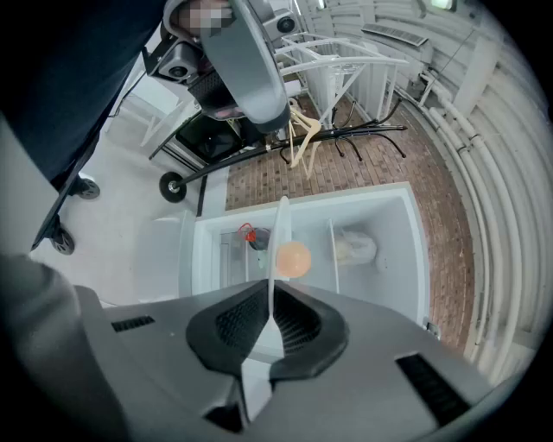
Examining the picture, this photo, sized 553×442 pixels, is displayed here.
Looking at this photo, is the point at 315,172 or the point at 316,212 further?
the point at 315,172

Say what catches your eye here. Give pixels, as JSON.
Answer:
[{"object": "plate", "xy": [279, 233]}, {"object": "egg", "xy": [293, 258]}]

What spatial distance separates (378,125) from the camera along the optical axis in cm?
48.4

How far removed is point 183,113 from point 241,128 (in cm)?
47.2

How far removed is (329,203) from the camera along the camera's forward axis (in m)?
0.37

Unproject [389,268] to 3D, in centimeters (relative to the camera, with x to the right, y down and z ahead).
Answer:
(42.5, 18.9, 38.3)

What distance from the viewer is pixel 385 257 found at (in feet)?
1.34

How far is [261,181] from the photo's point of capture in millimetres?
1148

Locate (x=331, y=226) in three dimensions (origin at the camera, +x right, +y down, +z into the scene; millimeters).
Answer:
(216, 35, 488)

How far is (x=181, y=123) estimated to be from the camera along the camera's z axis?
672mm

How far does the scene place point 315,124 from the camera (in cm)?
55.7

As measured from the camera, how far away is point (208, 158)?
108.5cm

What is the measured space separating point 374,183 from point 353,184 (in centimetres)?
16.6

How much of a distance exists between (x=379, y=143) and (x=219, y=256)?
150.6cm

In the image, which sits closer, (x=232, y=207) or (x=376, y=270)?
(x=376, y=270)

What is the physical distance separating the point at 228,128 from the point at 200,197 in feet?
2.54

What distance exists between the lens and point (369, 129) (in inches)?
19.81

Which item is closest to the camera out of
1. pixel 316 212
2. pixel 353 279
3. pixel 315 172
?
pixel 316 212
